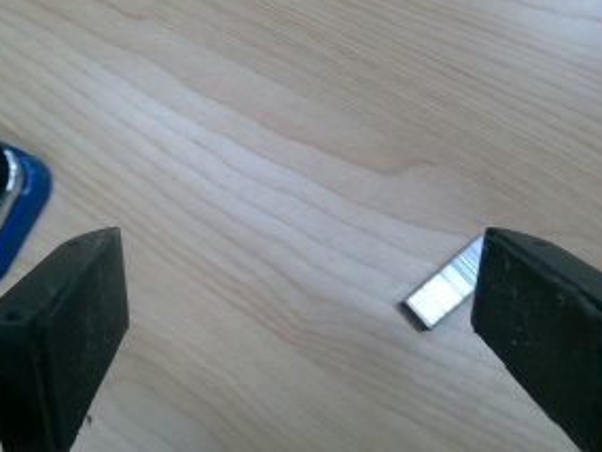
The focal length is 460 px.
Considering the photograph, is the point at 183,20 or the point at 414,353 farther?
the point at 183,20

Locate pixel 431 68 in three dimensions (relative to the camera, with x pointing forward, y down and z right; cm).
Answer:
(18.8, -6.2, 5.1)

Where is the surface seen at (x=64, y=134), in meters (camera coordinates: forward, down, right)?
(0.182, -0.037, -0.097)

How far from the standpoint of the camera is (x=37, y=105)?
0.610 feet

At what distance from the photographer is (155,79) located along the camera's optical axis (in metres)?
0.188

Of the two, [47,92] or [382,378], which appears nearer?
[382,378]

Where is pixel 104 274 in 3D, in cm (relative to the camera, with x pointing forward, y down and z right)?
(8.5, 0.9, -3.8)

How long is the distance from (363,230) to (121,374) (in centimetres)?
10.0

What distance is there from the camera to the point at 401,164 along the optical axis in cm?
17.7

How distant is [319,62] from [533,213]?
9.9cm

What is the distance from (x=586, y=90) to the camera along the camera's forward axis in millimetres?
184

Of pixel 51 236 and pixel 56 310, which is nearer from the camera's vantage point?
pixel 56 310

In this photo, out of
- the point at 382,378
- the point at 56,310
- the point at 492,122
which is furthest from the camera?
the point at 492,122

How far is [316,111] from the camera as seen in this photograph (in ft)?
0.601

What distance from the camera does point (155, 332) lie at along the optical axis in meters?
0.160

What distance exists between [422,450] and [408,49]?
149 millimetres

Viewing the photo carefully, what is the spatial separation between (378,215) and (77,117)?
0.128 m

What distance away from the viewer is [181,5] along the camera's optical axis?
0.198 metres

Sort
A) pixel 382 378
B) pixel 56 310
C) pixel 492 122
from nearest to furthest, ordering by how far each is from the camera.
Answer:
pixel 56 310
pixel 382 378
pixel 492 122

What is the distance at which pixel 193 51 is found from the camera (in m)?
0.192

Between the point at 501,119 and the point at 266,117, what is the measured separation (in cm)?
9.0

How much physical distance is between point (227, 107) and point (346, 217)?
65mm

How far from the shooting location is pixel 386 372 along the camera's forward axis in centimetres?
15.6
